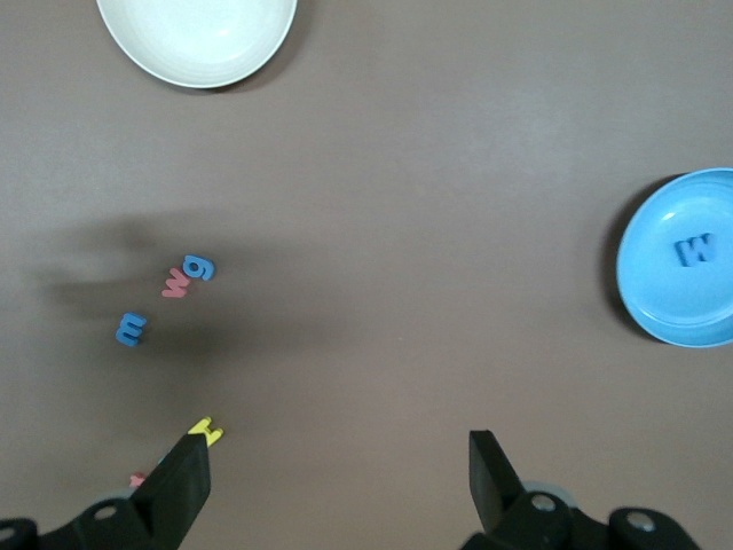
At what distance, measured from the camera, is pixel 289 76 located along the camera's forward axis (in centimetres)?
46.7

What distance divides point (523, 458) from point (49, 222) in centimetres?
62.4

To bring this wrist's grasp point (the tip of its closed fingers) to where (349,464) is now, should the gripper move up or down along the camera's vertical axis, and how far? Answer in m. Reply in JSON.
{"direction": "down", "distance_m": 0.173}

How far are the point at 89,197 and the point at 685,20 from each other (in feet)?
2.182

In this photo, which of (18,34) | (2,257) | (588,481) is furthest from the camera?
(588,481)

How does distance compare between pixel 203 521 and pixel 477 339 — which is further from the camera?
pixel 203 521

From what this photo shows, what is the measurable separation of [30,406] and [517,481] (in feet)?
2.053

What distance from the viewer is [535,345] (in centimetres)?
51.9

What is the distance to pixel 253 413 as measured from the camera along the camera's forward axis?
1.759 ft

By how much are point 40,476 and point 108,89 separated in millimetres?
477

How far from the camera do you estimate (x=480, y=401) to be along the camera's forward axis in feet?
1.746

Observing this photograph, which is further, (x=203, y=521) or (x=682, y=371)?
(x=203, y=521)

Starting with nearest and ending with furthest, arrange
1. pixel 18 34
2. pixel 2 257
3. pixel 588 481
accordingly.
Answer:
pixel 18 34
pixel 2 257
pixel 588 481

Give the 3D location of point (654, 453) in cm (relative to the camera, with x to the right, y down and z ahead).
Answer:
(35.3, 21.8, 54.3)

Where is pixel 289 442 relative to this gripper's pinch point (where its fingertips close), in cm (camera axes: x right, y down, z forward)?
(-8.7, 14.4, 37.9)

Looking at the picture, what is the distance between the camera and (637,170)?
1.584 feet

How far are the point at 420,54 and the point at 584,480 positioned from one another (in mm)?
542

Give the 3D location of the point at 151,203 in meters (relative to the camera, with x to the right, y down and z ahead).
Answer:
(-0.242, -0.082, 0.491)

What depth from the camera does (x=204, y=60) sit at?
45.9cm

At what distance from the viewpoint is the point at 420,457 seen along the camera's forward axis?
0.546m

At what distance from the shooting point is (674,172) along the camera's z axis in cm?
48.3

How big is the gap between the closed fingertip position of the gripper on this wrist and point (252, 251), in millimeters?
368

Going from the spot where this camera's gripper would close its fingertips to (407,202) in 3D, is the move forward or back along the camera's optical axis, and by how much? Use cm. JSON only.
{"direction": "forward", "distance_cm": 32.7}

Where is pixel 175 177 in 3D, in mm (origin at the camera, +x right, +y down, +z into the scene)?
(-213, -110, 486)

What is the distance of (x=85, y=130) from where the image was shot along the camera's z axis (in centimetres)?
47.7

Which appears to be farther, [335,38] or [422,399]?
[422,399]

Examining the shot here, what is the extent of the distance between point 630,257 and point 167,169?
1.710 feet
